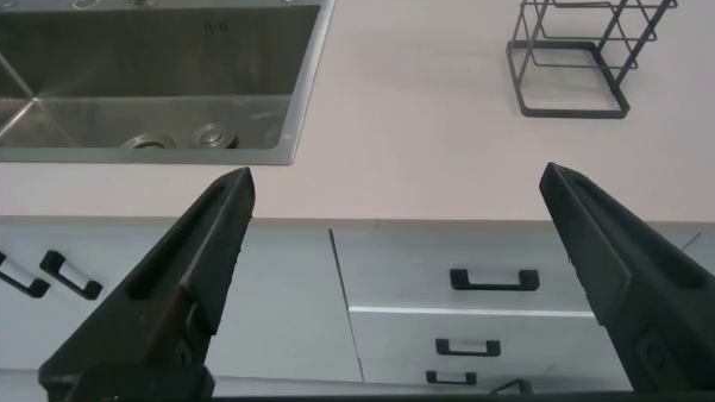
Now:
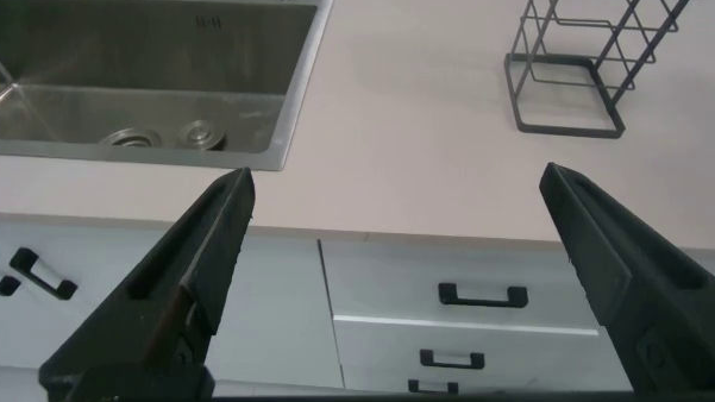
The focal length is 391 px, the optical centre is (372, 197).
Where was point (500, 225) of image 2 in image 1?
[506, 207]
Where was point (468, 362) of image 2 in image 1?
[484, 349]
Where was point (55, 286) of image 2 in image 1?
[82, 286]
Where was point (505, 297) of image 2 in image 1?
[516, 281]
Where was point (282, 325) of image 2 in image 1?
[299, 318]
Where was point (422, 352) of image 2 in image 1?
[438, 341]
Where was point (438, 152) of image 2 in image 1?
[443, 140]
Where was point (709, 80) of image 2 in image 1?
out of view
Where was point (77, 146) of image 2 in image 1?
[98, 151]
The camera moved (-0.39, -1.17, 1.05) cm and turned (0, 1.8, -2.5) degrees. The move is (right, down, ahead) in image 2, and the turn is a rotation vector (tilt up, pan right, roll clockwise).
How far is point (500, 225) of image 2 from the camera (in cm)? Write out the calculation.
Same point in image 1: (506, 207)
Lens distortion: small
Without the rotation = (506, 207) rotated by (0, -1.8, 2.5) degrees = (492, 212)
Parallax in y = 212 - 225 = -13 px
Pixels from centre = 212 - 197 = 15 px
Depth = (focal length * move down - pixels from centre * move ahead) / parallax = (391 * (-1.17) - 15 * 1.05) / (-13) = (-457.47 - 15.75) / (-13) = -473.22 / (-13) = 36.4 cm
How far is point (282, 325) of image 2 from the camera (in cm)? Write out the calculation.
Same point in image 1: (299, 318)
Lens distortion: small
Without the rotation = (299, 318) rotated by (0, -1.8, 2.5) degrees = (281, 315)
Parallax in y = 315 - 325 = -10 px
Pixels from centre = 315 - 197 = 118 px
Depth = (focal length * move down - pixels from centre * move ahead) / parallax = (391 * (-1.17) - 118 * 1.05) / (-10) = (-457.47 - 123.9) / (-10) = -581.37 / (-10) = 58.1 cm
